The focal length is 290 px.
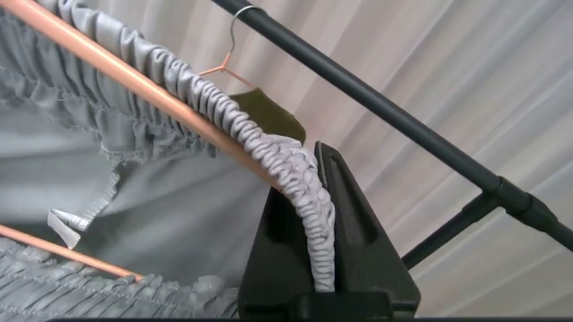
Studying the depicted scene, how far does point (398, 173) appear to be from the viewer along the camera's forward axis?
1074 mm

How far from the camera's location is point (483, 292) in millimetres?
1162

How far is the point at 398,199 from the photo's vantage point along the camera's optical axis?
44.14 inches

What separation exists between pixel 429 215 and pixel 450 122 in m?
0.378

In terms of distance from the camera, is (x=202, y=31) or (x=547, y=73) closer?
(x=547, y=73)

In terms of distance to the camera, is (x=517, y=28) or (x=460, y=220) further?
(x=517, y=28)

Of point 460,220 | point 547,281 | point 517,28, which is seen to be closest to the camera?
point 460,220

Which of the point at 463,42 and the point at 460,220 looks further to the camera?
the point at 463,42

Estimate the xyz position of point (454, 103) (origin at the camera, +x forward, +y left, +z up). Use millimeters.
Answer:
(922, -550, 182)

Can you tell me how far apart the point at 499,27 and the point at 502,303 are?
106.6 cm

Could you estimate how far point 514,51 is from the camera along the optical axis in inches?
32.23

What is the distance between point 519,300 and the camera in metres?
1.128

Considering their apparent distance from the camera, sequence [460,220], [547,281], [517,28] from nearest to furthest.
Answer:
[460,220] < [517,28] < [547,281]

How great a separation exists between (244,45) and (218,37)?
4.31 inches

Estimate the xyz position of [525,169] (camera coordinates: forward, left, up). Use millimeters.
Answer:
(939, -802, -33)

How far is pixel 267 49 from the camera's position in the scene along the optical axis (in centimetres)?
103.0

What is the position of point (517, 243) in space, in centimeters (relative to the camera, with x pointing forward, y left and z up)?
(104.5, -86.0, -31.1)

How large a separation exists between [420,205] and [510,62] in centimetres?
55.5

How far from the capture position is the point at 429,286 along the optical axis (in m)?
1.239

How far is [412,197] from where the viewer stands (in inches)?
43.39

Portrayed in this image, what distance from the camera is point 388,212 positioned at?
1159 millimetres

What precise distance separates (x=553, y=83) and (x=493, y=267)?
707 mm

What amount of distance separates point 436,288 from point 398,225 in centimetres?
34.9
